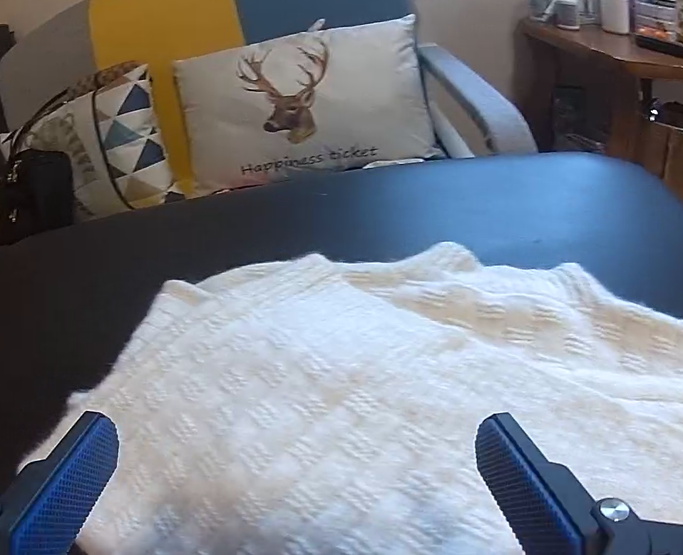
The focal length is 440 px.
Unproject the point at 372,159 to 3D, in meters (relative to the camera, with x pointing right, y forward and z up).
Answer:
(0.065, 0.866, 0.237)

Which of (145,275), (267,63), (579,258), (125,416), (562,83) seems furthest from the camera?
(562,83)

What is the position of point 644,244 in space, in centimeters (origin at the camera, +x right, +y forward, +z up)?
(26.9, 32.0, 3.0)

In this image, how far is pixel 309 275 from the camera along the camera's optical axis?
0.342 meters

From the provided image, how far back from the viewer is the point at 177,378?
0.285 meters

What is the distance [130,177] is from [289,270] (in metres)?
0.728

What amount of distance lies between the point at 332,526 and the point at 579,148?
1187 mm

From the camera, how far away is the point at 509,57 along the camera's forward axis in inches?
44.62

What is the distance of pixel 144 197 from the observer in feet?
3.038

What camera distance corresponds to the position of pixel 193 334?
0.317 m

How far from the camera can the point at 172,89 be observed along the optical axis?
0.902 meters

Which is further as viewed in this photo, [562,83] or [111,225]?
[562,83]

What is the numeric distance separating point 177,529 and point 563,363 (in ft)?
0.795

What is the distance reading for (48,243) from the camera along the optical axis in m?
0.514

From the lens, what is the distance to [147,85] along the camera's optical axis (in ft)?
2.778

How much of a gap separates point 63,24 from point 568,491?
130.6cm

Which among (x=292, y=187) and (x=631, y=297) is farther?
(x=292, y=187)

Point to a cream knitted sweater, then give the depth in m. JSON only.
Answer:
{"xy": [377, 411], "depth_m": 0.244}

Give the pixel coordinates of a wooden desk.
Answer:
(654,62)
